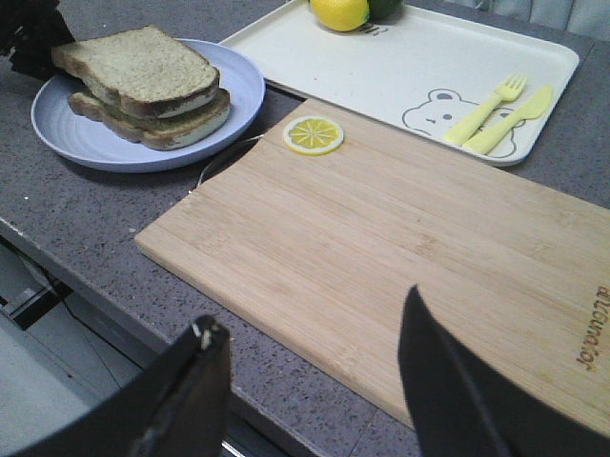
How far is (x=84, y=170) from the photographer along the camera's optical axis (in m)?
0.439

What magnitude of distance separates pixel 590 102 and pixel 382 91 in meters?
0.226

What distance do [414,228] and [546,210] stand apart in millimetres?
110

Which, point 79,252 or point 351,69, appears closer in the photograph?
point 79,252

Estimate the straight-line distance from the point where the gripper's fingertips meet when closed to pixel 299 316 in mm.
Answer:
197

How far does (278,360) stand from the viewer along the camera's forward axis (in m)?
0.306

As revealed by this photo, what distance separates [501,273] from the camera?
0.335 meters

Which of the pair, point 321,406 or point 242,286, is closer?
point 321,406

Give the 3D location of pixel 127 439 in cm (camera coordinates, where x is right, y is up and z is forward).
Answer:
(-2.4, -3.1, 6.5)

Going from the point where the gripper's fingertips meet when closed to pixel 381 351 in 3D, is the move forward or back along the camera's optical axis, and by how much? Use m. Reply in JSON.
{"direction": "forward", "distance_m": 0.177}

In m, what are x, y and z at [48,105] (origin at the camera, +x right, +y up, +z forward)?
(-0.254, 0.113, 0.474)

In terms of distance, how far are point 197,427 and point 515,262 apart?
12.06 inches

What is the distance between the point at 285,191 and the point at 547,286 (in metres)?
0.207

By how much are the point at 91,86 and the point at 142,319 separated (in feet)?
0.796

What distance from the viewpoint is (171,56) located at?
0.473 meters

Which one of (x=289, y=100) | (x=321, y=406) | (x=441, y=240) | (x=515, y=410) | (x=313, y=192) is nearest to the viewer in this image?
(x=515, y=410)

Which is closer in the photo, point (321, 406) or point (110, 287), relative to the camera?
point (321, 406)

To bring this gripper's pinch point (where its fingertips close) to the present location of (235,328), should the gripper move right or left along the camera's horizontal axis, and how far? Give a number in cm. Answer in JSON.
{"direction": "left", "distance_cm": 4.8}

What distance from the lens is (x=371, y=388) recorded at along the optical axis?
0.916 feet

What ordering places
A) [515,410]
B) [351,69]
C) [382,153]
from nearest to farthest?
1. [515,410]
2. [382,153]
3. [351,69]

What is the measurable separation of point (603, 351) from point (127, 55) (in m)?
0.466

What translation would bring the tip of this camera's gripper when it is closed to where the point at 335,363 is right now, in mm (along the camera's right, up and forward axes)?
(17, -58, 173)

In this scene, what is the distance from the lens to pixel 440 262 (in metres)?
0.342

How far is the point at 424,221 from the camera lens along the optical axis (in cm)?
37.1

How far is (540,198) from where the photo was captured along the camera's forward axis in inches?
15.28

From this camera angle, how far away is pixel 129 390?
0.079 meters

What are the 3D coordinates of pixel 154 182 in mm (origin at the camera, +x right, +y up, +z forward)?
(-134, 32, 428)
